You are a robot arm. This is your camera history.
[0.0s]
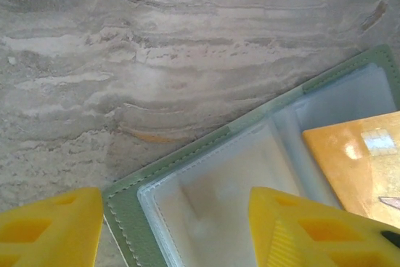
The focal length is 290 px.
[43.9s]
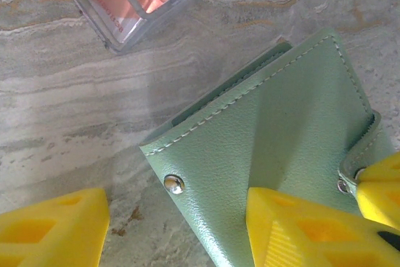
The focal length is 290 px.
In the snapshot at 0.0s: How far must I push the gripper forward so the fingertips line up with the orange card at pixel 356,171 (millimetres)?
23 millimetres

